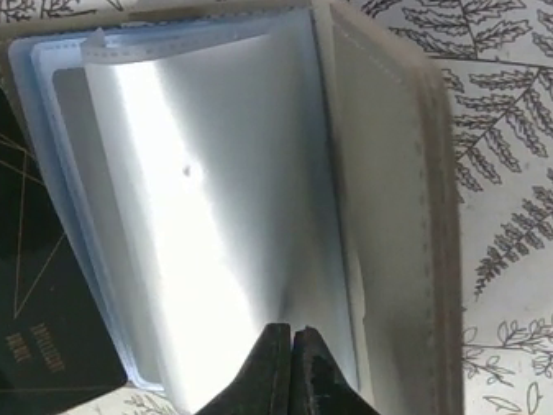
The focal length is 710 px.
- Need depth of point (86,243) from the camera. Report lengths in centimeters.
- 17.0 centimeters
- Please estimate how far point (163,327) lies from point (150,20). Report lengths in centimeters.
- 6.8 centimeters
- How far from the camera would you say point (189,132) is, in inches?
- 5.6 inches
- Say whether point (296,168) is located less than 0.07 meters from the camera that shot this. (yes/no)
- no
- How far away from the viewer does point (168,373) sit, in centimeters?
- 17.0 centimeters
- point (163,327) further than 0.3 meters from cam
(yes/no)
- no
